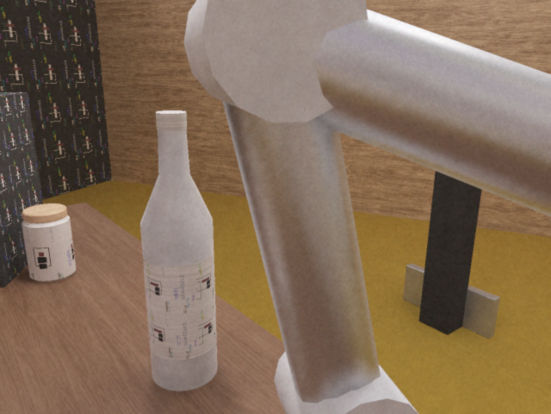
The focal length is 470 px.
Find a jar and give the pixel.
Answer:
(48, 242)

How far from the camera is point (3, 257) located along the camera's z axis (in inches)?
29.57

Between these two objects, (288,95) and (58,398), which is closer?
(288,95)

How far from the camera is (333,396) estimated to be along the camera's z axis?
0.996 feet

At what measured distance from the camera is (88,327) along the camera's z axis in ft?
2.105

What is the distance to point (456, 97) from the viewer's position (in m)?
0.211

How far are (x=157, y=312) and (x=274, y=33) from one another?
0.363 metres

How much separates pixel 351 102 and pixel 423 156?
45 mm

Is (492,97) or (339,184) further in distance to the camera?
(339,184)

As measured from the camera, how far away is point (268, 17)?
0.211m

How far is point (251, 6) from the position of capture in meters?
0.208

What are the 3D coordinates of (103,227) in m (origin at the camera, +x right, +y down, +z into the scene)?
(-0.383, 0.045, 1.039)

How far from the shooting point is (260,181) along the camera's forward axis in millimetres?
260

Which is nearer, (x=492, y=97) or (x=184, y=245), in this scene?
(x=492, y=97)

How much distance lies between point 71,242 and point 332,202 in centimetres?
64.7

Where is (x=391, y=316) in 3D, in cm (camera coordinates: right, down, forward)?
(58.9, 55.9, 236.9)

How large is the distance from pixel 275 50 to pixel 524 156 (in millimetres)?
123

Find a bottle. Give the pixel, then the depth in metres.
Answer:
(178, 266), 0.475 metres

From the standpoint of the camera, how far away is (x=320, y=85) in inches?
8.92
